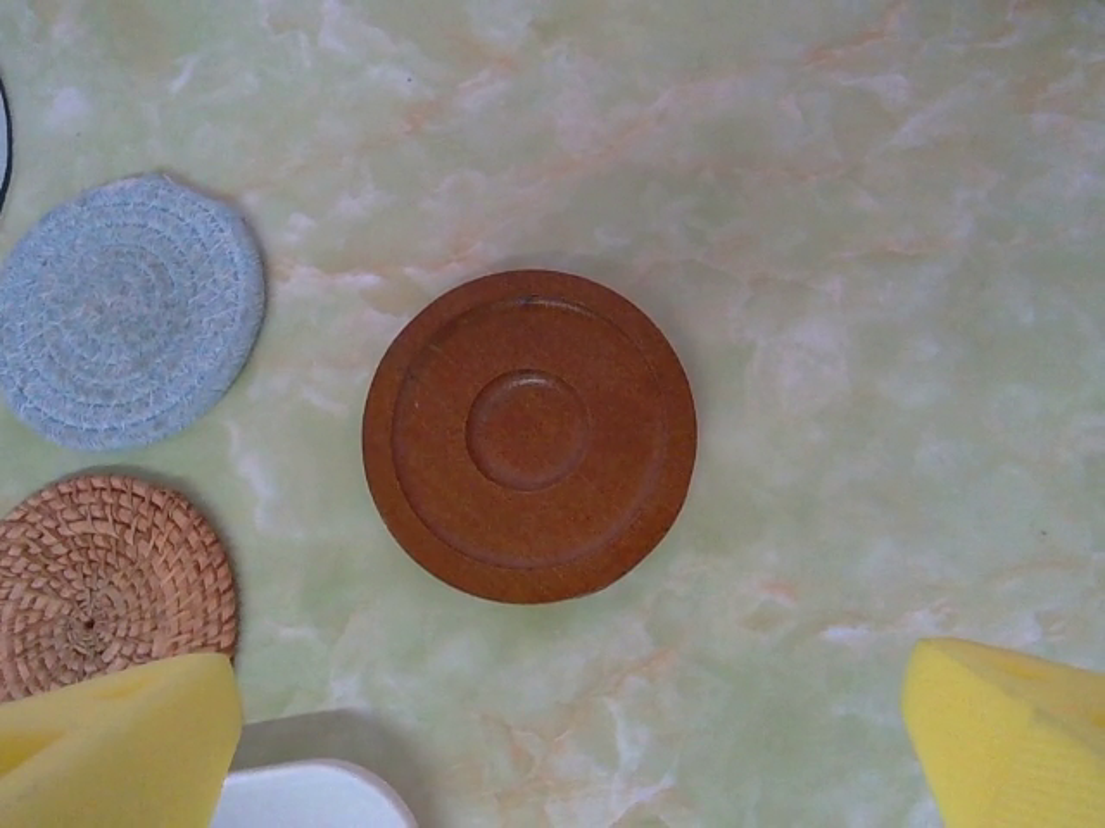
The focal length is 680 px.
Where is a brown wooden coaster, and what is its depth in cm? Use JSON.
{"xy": [530, 432], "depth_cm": 22.3}
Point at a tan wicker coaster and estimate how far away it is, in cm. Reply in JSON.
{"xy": [116, 578], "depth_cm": 23.0}
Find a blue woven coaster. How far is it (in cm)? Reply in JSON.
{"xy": [132, 292], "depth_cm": 24.7}
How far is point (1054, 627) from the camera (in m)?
0.201
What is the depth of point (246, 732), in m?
0.222
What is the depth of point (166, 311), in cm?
24.4
